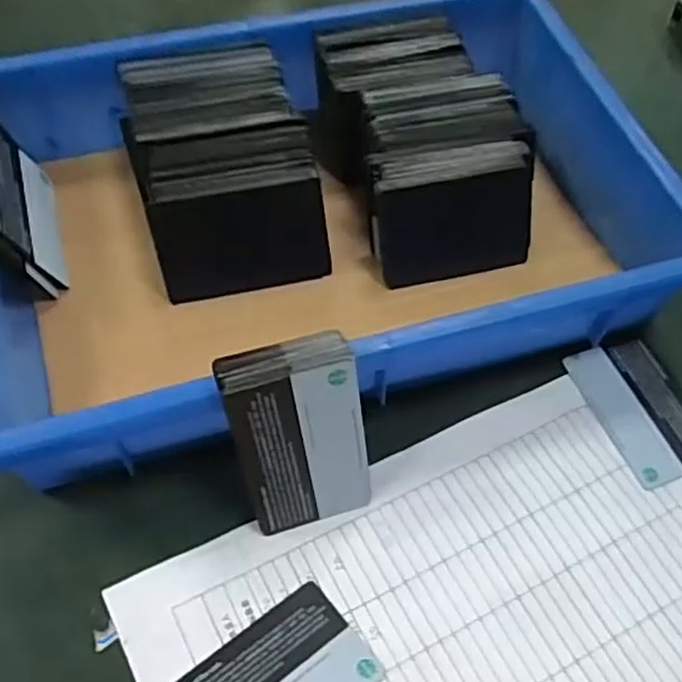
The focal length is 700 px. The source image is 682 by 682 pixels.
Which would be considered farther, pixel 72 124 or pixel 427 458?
pixel 72 124

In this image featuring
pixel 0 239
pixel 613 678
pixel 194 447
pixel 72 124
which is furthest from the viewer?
pixel 72 124

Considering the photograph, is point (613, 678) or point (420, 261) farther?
point (420, 261)

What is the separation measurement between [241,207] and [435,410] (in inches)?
5.74

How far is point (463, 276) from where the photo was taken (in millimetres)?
408

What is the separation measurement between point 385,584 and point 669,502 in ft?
0.487

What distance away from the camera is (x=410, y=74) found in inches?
17.13

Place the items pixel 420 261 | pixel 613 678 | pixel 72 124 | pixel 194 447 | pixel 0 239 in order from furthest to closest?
pixel 72 124 > pixel 420 261 > pixel 0 239 > pixel 194 447 > pixel 613 678

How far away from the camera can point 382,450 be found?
1.138 feet

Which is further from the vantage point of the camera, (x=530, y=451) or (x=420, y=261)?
(x=420, y=261)

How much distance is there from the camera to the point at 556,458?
0.345 metres

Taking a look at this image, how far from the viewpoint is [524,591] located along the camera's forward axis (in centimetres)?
30.2

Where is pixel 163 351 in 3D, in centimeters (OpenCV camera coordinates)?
(-9.2, 0.8, 37.6)

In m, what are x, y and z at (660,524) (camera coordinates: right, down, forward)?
(0.156, 0.089, 0.321)

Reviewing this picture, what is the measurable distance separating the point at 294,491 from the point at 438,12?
0.315 metres

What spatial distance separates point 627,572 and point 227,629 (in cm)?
18.6

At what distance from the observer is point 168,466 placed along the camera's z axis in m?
0.323

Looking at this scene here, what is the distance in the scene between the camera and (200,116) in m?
0.408

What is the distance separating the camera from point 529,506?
32.7 cm

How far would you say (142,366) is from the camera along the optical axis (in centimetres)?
36.9

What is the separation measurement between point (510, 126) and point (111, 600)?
0.320 meters

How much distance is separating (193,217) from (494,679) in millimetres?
270

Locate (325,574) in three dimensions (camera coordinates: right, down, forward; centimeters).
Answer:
(-0.7, 10.7, 30.7)
